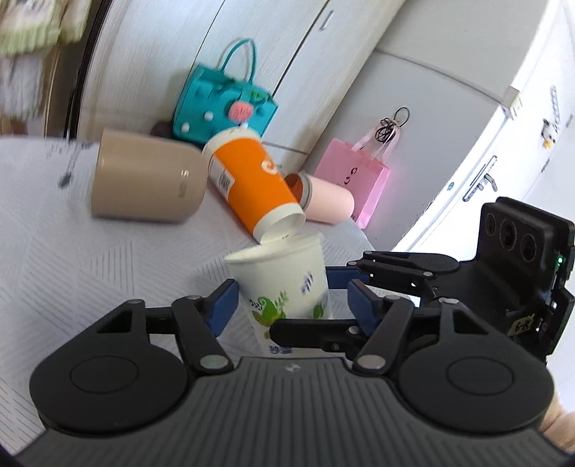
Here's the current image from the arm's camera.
**Question:** Which sits closer to the camera, the pink tumbler seen at <323, 205> or the teal bag seen at <223, 108>, in this frame?
**Answer:** The pink tumbler is the nearer one.

**Question:** Figure out whether the point at <458, 359> or the orange paper cup seen at <252, 187> is nearer the camera.
**Answer:** That's the point at <458, 359>.

**Question:** distance from camera to the beige tumbler seen at <144, 180>?
**Answer:** 19.0 centimetres, roughly.

**Question:** Which is farther from the spot the photo was taken from, the point at <239, 114> or the white patterned tablecloth seen at <72, 273>?
**Answer:** The point at <239, 114>, it's more distant.

**Question:** Which is at less depth: the point at <388, 284> or the point at <253, 47>?
**Answer:** The point at <388, 284> is closest.

**Question:** So how far is the point at <239, 114> from the white patterned tablecloth seen at <72, 273>?
**Answer:** That's roughly 70.2 centimetres.

**Question:** Guess how far the point at <286, 31> is from the lens.
**Answer:** Somewhere near 81.2 centimetres.

